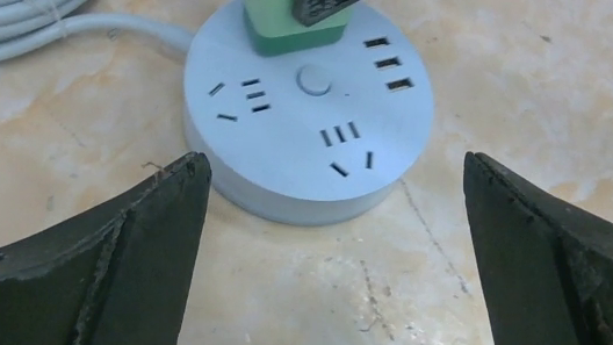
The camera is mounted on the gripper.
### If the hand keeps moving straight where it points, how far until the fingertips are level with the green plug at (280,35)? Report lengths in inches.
~2.7 inches

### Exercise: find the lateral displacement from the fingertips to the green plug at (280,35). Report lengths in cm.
Left by 2.2 centimeters

